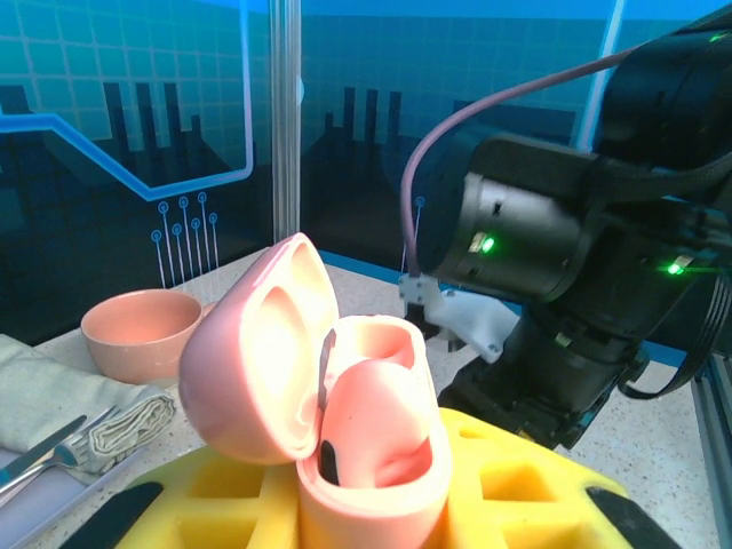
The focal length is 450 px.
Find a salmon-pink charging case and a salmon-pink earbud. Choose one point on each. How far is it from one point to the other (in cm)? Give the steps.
Salmon-pink charging case: at (253, 359), depth: about 5.0 cm
Salmon-pink earbud: at (378, 416), depth: about 6.0 cm
Offset across the image: about 1.7 cm
Depth offset = 6.0 - 5.0 = 1.0 cm
Straight-line distance = sqrt(offset across the image^2 + depth offset^2) = sqrt(1.7^2 + 1.0^2) = 2.0 cm
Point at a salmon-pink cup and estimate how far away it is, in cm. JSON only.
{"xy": [138, 332], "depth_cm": 51.0}
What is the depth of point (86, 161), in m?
0.544
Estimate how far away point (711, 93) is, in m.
0.152
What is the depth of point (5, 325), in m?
0.507
